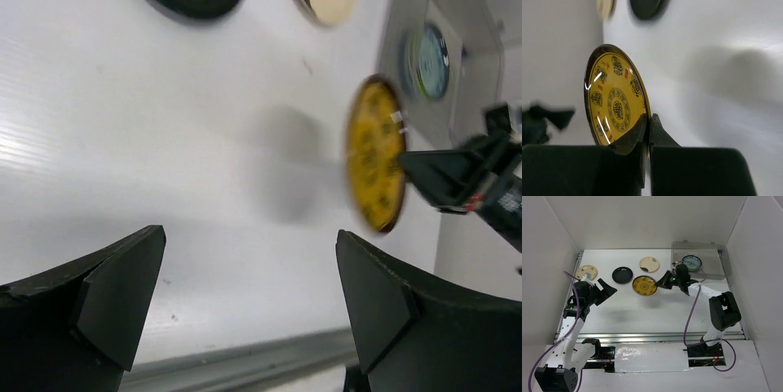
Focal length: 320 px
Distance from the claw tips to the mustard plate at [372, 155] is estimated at 0.214 m.
